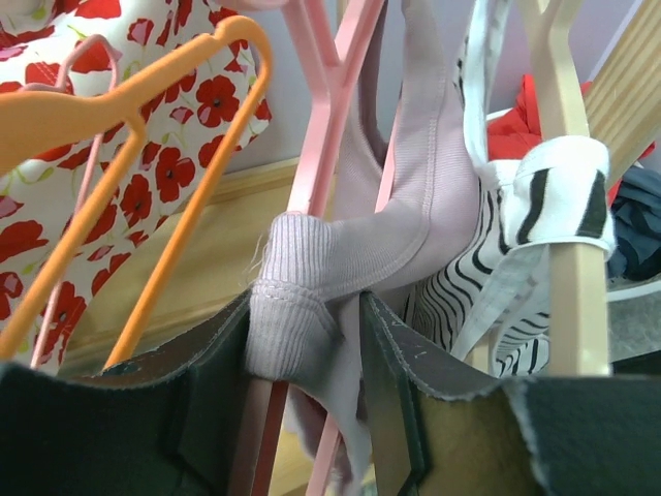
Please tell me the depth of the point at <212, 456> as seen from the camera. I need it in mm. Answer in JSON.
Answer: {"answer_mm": 79}
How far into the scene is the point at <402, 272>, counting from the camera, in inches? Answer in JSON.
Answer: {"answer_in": 6.6}
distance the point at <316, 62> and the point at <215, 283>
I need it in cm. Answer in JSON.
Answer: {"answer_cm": 50.8}
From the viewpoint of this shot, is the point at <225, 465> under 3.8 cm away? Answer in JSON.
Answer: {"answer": false}
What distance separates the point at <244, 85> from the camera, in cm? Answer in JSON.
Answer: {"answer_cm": 50.9}
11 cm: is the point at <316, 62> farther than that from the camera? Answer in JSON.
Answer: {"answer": true}
